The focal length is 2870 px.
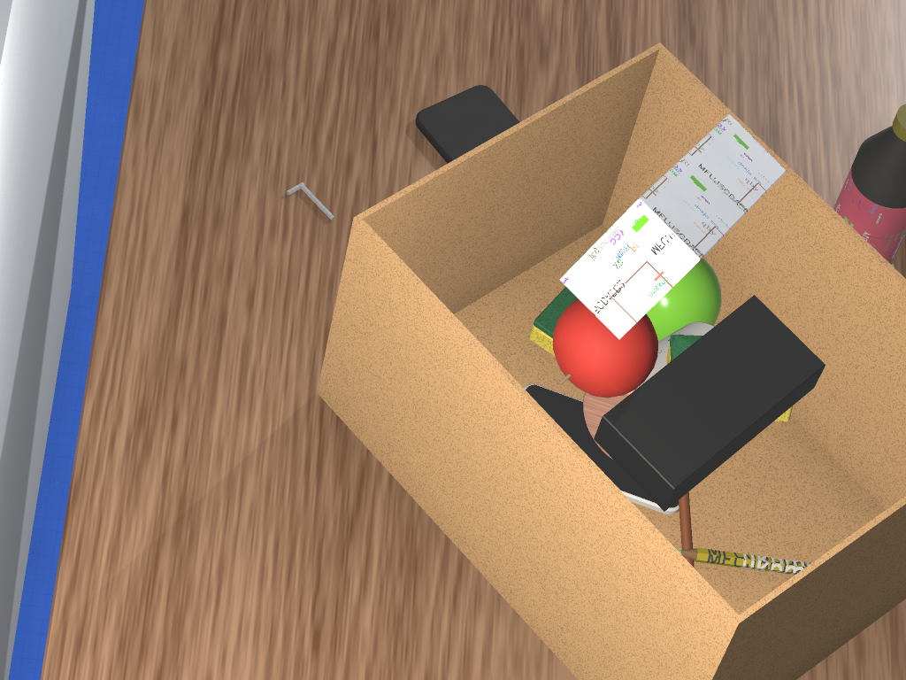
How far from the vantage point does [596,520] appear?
1.952 m

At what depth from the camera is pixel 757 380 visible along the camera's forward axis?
78.97 inches

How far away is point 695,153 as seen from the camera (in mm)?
2023

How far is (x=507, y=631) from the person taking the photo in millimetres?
2097

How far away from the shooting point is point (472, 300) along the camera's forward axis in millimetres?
2257

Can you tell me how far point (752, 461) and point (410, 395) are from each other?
11.88 inches

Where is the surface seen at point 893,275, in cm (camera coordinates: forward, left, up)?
(206.4, -31.7, 4.6)

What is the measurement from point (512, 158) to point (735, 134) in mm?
167

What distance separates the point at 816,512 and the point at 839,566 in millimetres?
252

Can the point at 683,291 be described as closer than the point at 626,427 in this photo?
No

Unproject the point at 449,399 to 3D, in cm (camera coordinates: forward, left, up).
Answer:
(203.4, 0.3, -4.2)

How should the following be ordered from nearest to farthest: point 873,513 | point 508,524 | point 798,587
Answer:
point 798,587 < point 508,524 < point 873,513

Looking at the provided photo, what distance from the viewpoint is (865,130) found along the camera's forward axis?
243.7 centimetres

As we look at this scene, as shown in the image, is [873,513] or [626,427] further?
[873,513]

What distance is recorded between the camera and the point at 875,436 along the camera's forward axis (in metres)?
2.174

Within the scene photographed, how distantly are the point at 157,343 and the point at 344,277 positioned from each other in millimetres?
201

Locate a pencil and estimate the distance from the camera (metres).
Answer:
(744, 560), 2.141 metres

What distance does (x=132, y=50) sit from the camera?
3.350 meters
